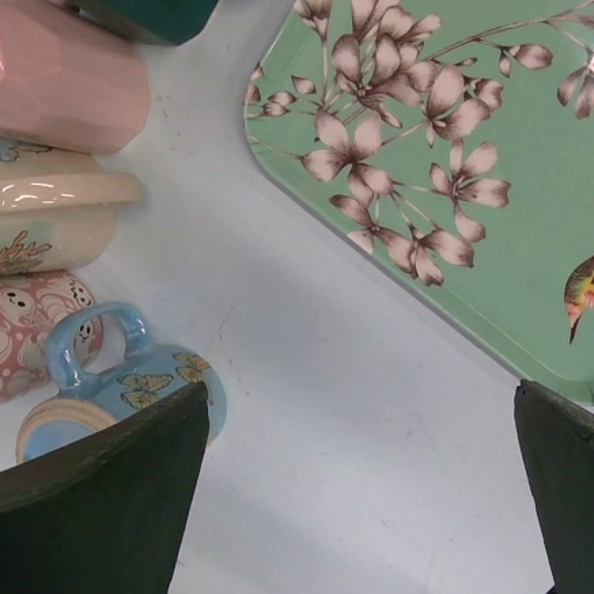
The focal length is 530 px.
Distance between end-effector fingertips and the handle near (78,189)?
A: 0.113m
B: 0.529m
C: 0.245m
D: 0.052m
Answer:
C
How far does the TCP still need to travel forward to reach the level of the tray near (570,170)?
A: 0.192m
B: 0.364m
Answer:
A
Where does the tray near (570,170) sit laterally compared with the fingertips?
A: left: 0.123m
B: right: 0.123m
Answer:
B
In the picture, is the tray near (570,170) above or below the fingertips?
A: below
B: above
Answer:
B
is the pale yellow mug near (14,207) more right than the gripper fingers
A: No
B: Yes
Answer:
A
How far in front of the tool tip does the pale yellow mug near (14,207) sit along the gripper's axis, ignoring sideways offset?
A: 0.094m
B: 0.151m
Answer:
B
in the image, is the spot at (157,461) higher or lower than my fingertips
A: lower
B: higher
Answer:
A
